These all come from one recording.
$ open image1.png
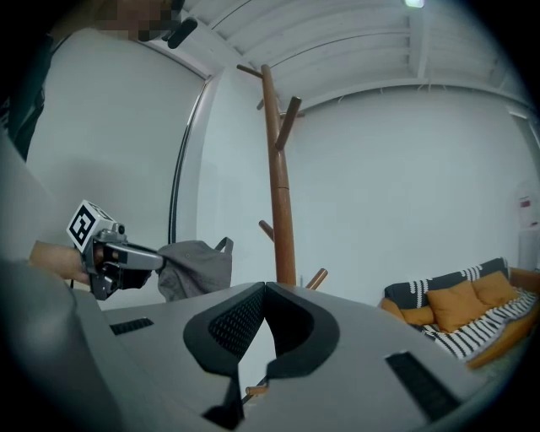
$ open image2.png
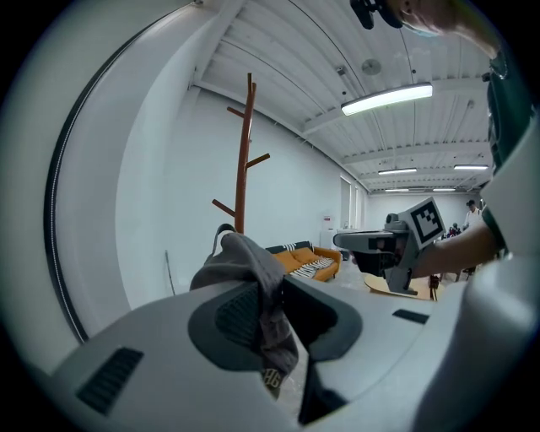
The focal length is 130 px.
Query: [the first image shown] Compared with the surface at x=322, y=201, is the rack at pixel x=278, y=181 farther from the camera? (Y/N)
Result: N
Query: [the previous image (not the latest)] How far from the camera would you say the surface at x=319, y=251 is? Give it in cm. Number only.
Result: 114.3
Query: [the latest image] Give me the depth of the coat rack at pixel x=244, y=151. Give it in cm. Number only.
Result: 41.1
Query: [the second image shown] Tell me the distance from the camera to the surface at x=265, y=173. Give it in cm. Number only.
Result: 174.7
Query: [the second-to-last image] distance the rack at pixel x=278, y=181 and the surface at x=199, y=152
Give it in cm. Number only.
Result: 49.7
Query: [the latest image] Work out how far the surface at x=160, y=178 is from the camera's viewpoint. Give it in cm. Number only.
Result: 95.6
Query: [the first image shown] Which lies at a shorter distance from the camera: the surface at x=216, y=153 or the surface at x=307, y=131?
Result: surface at x=216, y=153
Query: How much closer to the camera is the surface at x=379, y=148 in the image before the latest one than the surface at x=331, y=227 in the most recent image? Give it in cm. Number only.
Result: 179.9
